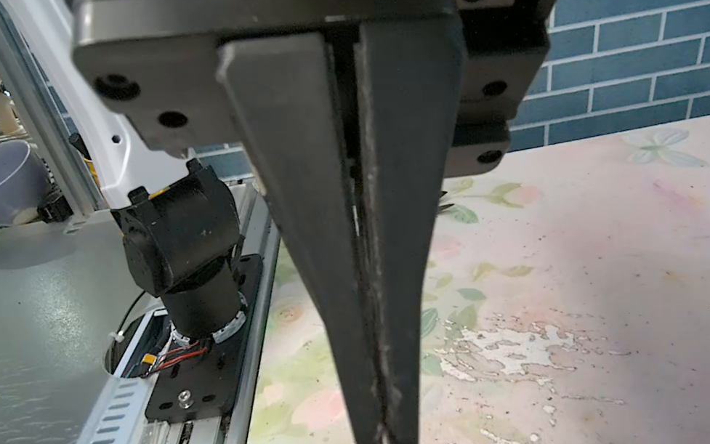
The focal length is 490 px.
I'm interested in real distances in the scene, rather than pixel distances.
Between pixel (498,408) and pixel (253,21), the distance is 330mm.
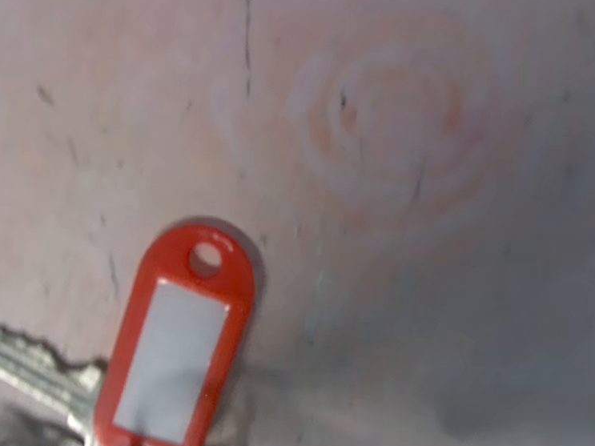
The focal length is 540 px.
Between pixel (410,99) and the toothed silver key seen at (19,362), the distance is 90mm.
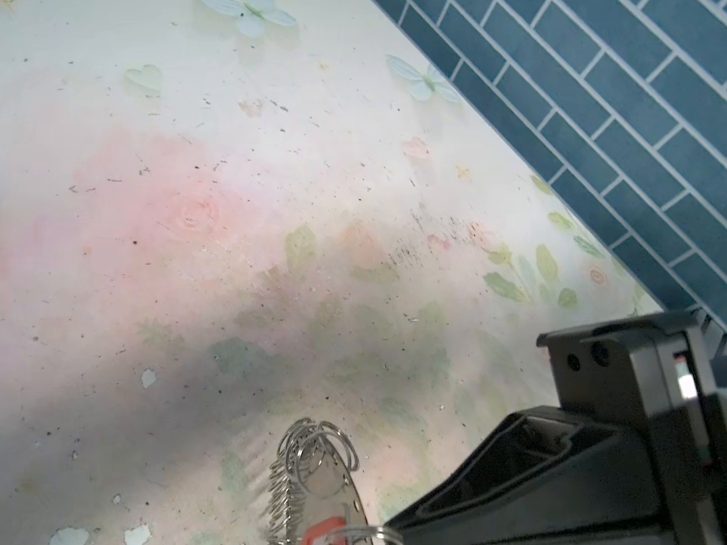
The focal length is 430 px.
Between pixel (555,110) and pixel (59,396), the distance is 626mm.
